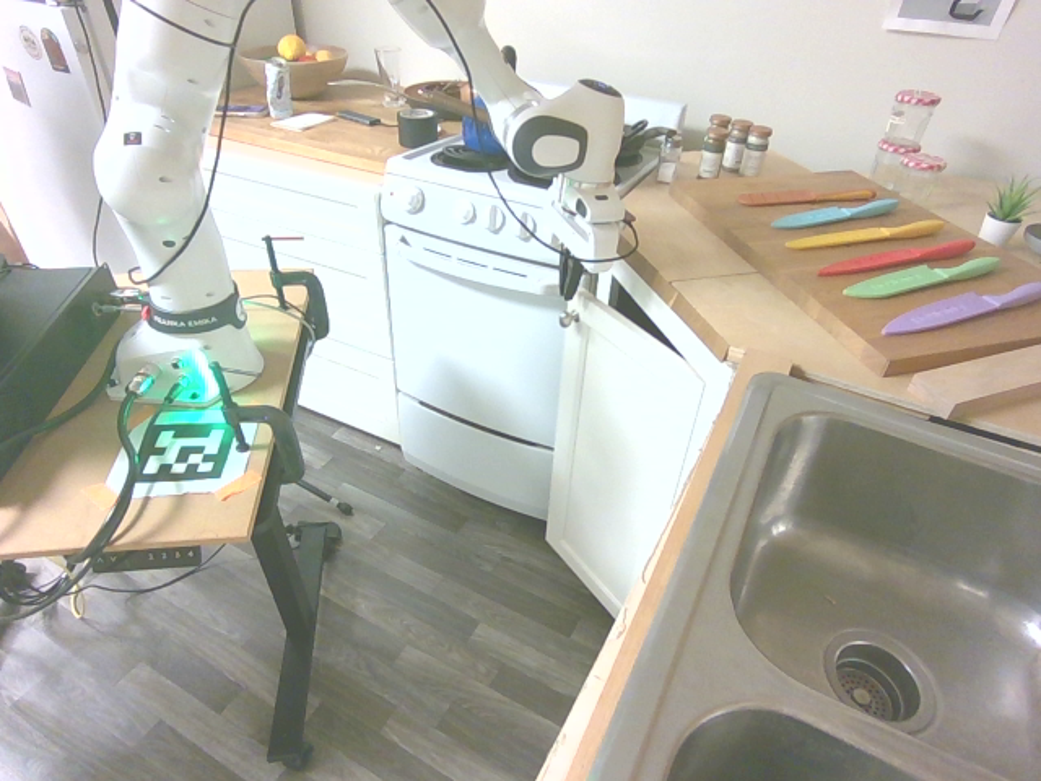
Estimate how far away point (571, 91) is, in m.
0.919
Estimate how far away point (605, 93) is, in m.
0.906
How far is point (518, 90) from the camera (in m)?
0.969
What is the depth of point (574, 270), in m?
1.096
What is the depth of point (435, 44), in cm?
80.5
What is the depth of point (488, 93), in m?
0.958
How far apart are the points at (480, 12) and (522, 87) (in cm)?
19.9
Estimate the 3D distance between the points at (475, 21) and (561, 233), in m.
0.373
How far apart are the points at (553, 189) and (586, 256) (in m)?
0.156
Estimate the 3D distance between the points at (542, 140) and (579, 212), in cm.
13.0
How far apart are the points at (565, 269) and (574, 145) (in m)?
0.240
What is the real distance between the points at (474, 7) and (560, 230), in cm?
39.0
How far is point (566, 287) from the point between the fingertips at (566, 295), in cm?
2.8
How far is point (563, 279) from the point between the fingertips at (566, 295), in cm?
3.5
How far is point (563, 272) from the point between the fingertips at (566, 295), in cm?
4.5
